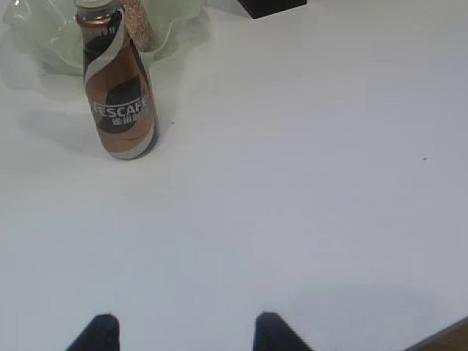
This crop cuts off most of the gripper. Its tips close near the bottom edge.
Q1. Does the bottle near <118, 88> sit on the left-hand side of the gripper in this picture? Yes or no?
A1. Yes.

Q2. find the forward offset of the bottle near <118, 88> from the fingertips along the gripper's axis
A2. 30.7 centimeters.

